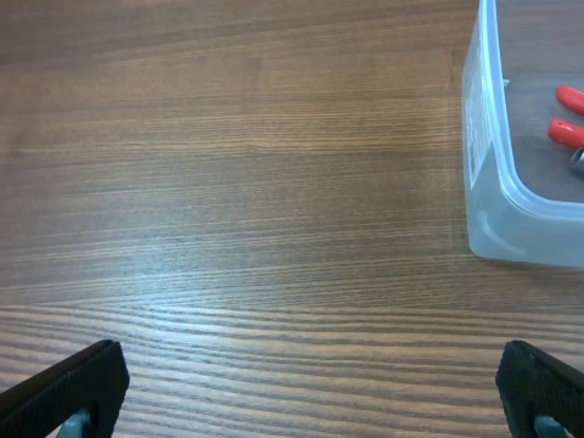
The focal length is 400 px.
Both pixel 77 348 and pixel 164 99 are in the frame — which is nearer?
pixel 77 348

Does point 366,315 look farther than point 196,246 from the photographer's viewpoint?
No

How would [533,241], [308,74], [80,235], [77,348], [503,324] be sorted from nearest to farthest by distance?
[533,241], [503,324], [77,348], [80,235], [308,74]

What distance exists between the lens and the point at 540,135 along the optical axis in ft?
0.925

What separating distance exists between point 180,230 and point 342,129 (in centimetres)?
14.4

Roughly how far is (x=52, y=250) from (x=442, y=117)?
30.9cm

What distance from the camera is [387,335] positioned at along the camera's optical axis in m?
0.241

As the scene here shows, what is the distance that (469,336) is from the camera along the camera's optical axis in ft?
0.768

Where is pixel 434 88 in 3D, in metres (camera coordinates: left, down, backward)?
(-0.116, -0.106, -0.313)

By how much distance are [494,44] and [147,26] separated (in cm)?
32.3

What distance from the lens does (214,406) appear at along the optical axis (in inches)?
9.43

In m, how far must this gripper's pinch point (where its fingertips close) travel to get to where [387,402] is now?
0.159

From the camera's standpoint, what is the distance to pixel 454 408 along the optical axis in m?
0.220

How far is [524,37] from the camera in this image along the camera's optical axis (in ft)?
1.056

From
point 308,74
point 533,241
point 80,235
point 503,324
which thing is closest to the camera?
point 533,241

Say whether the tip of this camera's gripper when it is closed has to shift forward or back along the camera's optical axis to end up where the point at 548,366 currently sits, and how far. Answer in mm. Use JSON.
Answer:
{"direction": "back", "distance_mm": 21}

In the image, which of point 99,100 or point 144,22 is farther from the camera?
point 144,22

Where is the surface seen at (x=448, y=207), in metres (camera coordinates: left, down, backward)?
(-0.110, -0.008, -0.270)

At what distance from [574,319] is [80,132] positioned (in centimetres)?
39.3

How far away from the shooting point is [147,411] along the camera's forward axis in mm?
244

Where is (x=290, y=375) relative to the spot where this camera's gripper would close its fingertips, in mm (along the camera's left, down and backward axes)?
(6, 61, -146)

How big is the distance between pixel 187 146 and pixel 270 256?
11.8cm

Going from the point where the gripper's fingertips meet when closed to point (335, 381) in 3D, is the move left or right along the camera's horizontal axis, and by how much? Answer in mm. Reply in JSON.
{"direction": "right", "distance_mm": 21}

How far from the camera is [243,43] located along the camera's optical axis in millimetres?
362

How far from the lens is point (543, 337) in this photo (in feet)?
0.747

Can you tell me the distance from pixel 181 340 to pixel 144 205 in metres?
0.108

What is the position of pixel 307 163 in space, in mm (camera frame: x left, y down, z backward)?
(-12, -42, -300)
